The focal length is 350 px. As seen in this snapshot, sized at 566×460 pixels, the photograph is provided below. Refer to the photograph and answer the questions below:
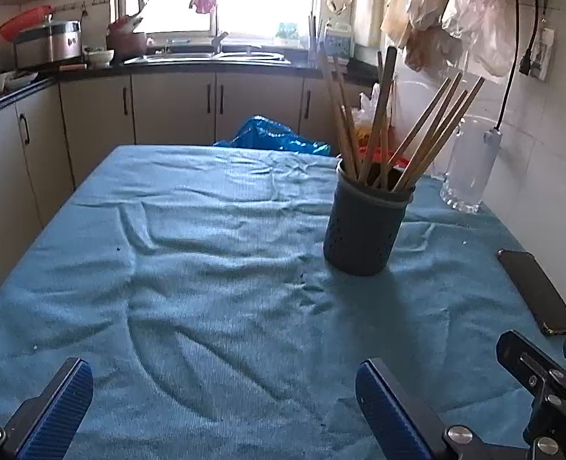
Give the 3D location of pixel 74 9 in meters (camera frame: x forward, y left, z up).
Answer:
(1.449, 1.119, 1.332)

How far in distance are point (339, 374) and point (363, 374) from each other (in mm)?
160

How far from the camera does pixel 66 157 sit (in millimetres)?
1421

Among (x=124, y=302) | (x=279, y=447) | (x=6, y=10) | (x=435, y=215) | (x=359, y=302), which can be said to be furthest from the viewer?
(x=6, y=10)

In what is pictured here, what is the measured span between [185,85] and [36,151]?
0.69m

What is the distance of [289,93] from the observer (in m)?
1.42

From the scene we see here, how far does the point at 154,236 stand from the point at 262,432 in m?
0.25

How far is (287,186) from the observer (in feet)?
1.70

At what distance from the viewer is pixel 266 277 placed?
0.34 meters

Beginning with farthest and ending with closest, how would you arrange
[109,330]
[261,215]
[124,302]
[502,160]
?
1. [502,160]
2. [261,215]
3. [124,302]
4. [109,330]

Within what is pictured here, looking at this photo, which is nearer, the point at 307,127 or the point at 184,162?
the point at 184,162

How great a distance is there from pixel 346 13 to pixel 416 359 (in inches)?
71.85

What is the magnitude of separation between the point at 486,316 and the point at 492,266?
0.12 m

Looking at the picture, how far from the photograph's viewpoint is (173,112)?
1405mm

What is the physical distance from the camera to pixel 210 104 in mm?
1407

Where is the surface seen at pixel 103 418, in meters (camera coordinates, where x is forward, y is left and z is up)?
(0.185, 0.117, -0.126)

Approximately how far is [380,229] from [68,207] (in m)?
0.38

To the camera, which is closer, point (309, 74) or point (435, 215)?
point (435, 215)

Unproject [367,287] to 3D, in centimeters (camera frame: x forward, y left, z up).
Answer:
(34.9, -8.8, -5.7)

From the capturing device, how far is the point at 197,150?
0.60m

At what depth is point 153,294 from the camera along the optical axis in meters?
0.29

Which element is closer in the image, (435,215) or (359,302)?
(359,302)

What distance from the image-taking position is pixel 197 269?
333 mm
